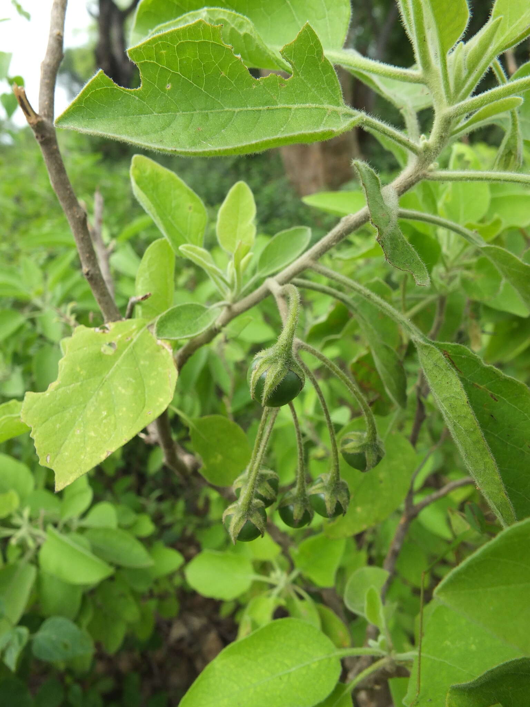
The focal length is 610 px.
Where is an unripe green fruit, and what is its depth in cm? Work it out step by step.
Pixel: (280, 390)
Edges: (254, 398), (302, 383)
Span in pixels = sqrt((302 - 254)^2 + (398 - 383)^2) = 50 px
Real span: about 1.2 cm
Distance from the camera = focal length * real span / span in pixels = 610 * 1.2 / 50 = 14.6 cm
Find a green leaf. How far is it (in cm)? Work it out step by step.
Pixel: (213, 97)
Edges: (58, 118), (340, 95)
Span in pixels = sqrt((340 - 58)^2 + (118 - 95)^2) = 283 px
Real span: about 5.9 cm
Distance from the camera = focal length * real span / span in pixels = 610 * 5.9 / 283 = 12.7 cm
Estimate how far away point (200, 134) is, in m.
0.13
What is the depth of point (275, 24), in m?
0.17
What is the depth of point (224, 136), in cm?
12.7
